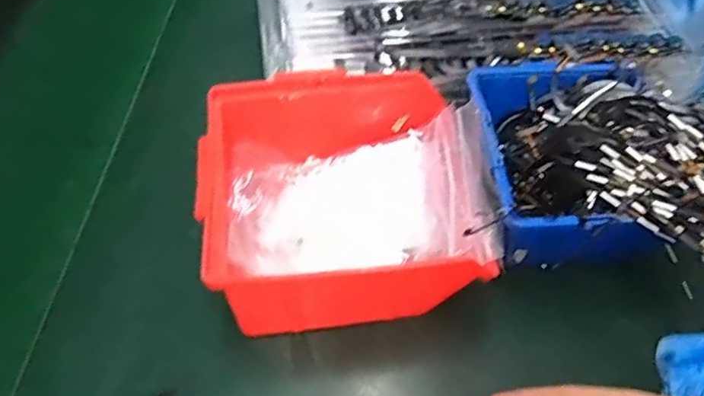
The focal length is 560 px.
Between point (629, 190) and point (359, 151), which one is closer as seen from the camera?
point (629, 190)

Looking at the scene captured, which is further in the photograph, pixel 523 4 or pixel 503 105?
pixel 523 4

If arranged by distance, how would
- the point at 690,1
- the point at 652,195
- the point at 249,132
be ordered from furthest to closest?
the point at 690,1 → the point at 249,132 → the point at 652,195

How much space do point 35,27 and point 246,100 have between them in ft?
0.90

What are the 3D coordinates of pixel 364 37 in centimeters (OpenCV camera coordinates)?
(1.0, -10.1, 36.6)

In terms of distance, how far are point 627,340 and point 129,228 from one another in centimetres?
35.8

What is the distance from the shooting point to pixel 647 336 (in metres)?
0.32

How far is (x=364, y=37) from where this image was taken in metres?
0.37

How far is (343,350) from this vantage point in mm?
295

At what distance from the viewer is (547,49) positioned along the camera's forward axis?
35.5 cm

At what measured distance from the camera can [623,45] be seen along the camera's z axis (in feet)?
1.17

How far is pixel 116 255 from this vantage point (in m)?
0.42

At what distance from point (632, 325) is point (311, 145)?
224mm

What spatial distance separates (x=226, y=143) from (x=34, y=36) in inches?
10.89

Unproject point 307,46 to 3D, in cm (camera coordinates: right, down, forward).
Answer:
(-2.8, -10.3, 40.0)

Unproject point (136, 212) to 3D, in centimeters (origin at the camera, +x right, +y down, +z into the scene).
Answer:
(-16.1, 1.2, 44.5)

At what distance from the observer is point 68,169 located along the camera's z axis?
44.4 centimetres

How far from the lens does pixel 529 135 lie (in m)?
0.32

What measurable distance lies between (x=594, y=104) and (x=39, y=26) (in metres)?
0.43

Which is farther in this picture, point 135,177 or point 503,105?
point 135,177

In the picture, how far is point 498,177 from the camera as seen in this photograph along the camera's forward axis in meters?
0.28

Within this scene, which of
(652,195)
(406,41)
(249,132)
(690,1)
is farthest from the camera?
(690,1)
